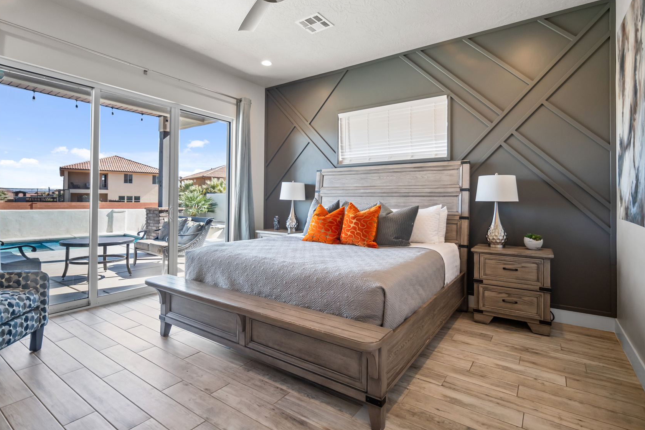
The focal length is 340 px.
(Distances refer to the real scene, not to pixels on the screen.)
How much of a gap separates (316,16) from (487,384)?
340 cm

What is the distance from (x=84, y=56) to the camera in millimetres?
3325

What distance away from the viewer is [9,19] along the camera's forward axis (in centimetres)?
283

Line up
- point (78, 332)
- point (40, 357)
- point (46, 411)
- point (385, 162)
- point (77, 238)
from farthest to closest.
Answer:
point (385, 162) → point (77, 238) → point (78, 332) → point (40, 357) → point (46, 411)

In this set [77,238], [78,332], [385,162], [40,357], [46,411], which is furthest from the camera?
[385,162]

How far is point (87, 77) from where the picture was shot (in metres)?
3.35

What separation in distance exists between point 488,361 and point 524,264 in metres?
0.99

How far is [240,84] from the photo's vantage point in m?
4.99

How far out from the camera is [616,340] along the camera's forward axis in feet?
9.12

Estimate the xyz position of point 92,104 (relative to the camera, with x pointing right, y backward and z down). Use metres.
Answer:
(-2.41, -3.50, -1.16)

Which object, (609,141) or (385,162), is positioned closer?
(609,141)

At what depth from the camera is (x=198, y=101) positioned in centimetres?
444

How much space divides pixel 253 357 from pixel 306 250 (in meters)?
0.94

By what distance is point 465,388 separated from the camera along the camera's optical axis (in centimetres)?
208

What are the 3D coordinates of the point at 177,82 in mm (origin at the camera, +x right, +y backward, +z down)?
(-1813, -4169, -1657)

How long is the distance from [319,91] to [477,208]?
2689 mm

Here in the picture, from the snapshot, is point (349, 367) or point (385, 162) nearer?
point (349, 367)

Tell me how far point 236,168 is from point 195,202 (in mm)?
782

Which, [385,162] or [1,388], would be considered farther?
[385,162]

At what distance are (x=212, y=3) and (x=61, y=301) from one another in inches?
128

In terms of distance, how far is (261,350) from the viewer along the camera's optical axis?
7.19 ft

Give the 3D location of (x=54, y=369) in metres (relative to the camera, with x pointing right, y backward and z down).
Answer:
(-1.77, -2.24, 1.02)

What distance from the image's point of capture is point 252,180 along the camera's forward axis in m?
5.22
